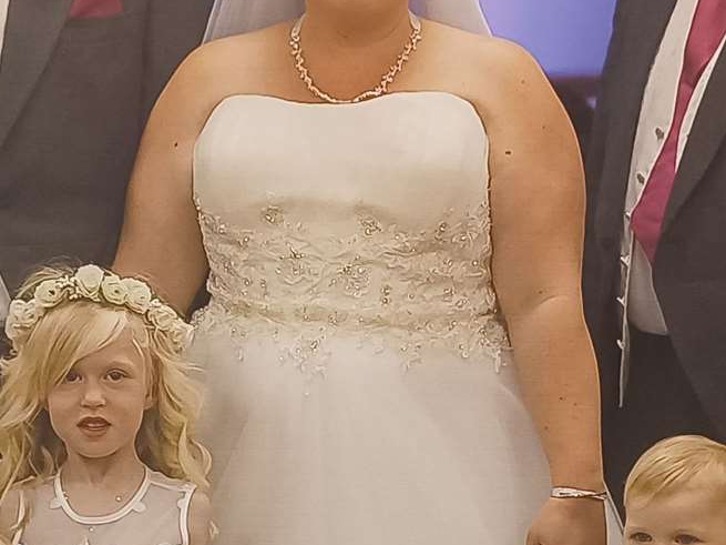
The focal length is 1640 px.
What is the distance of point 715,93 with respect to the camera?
2675 millimetres

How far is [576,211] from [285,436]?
1.88 feet

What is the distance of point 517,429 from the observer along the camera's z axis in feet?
8.48

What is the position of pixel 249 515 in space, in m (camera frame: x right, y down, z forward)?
(-0.17, 0.37, 2.54)

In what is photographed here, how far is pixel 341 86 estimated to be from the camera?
101 inches

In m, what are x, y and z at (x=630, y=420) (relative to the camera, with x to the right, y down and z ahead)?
(0.46, 0.25, 2.90)

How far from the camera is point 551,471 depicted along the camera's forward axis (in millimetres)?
2573

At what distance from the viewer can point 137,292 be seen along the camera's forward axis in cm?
233

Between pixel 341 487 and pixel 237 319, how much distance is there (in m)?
0.31

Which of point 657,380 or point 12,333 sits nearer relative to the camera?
point 12,333

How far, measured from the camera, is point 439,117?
2504 mm

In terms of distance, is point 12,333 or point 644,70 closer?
point 12,333

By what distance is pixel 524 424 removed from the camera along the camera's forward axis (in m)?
2.59

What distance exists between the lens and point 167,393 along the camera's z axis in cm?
238

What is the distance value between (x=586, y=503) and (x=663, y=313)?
0.42 m

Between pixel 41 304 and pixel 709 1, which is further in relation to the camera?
pixel 709 1

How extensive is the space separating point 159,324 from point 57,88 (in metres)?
0.49

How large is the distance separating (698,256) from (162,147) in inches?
34.9

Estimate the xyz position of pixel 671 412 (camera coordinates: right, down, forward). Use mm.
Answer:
(516, 233, 2833)

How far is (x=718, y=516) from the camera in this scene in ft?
7.44

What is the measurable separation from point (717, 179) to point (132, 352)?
100 cm
